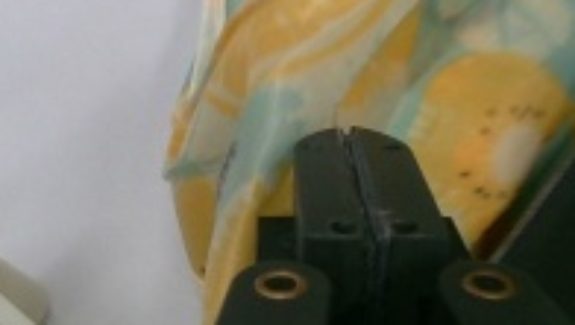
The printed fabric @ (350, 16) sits 10.1 cm from the camera.
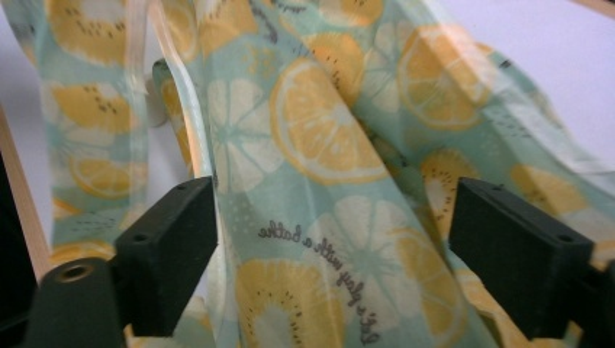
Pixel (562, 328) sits 6.7 cm from the camera.
